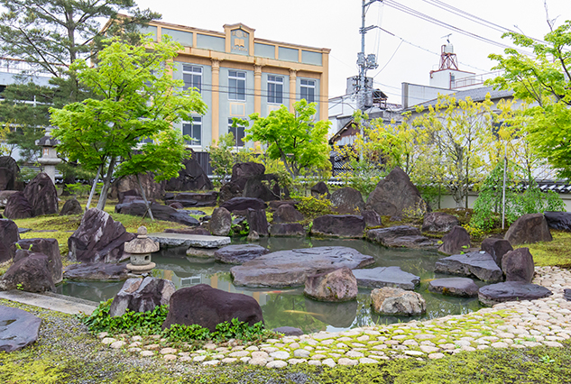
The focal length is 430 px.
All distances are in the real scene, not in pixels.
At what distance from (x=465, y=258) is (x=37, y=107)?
1937 centimetres

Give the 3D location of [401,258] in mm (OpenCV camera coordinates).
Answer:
(3150, 1793, 11403)

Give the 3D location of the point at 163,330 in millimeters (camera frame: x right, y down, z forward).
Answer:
(-1290, 1472, 4573)

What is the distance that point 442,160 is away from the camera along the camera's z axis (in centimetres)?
1626

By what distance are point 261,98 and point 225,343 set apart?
31.9 m

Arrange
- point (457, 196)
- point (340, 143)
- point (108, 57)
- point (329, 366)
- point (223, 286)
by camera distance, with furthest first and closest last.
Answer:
1. point (340, 143)
2. point (457, 196)
3. point (108, 57)
4. point (223, 286)
5. point (329, 366)

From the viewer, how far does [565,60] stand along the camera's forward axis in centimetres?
933

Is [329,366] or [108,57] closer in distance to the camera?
[329,366]

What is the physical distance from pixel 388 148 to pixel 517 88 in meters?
8.40

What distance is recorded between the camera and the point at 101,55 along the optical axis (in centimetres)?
1210

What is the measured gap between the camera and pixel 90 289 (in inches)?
307

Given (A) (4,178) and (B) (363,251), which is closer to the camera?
(B) (363,251)

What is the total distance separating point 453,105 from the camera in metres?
15.4

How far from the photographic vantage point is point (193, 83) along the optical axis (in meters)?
32.7

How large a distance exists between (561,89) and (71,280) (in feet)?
35.6

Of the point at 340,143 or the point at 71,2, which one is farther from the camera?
the point at 340,143

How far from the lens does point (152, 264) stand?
25.5 feet

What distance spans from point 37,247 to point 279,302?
14.4 ft

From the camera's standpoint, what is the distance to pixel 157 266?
33.4ft

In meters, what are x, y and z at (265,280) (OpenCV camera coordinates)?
(-0.39, 1.78, 8.55)

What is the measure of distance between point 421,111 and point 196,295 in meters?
16.5

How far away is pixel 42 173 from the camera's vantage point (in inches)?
573

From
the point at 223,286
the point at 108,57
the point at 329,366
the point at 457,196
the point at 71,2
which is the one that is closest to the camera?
the point at 329,366
